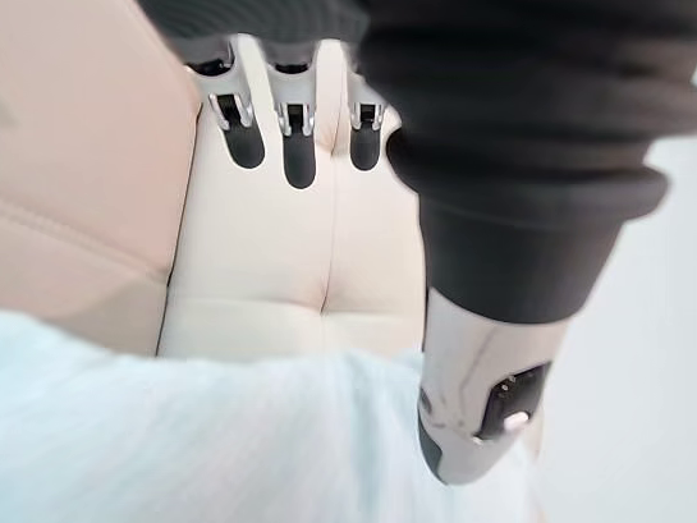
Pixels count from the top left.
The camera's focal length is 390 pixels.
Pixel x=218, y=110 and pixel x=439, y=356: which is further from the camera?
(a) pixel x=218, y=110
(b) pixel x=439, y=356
a

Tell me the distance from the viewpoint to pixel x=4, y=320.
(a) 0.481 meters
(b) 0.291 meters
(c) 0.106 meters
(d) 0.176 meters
d

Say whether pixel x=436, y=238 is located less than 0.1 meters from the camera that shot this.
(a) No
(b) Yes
b

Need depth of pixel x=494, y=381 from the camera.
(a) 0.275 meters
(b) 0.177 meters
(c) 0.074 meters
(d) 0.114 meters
c

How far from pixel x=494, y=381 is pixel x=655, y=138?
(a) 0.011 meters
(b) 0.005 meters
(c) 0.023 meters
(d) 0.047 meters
d

